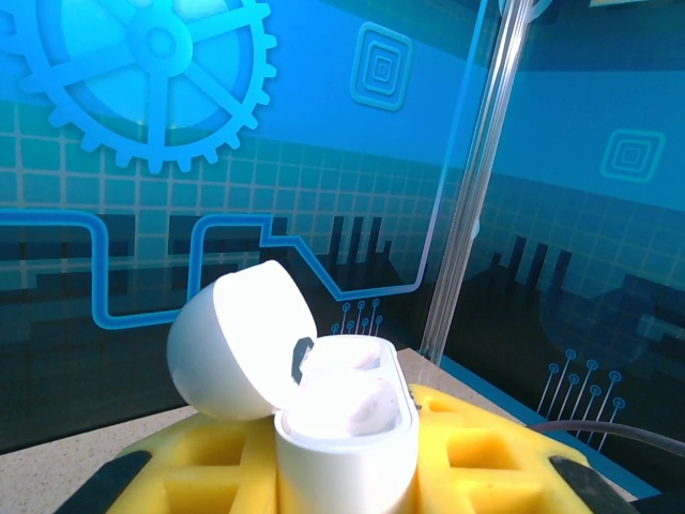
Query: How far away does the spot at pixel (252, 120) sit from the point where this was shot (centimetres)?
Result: about 55.5 centimetres
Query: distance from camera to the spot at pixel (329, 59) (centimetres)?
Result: about 59.4 centimetres
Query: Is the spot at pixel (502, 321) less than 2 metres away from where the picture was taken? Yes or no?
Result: yes
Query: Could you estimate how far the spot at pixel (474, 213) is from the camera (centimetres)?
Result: about 84.8 centimetres
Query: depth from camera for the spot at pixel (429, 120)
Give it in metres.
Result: about 0.748 metres
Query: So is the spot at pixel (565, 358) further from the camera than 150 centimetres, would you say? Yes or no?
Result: no
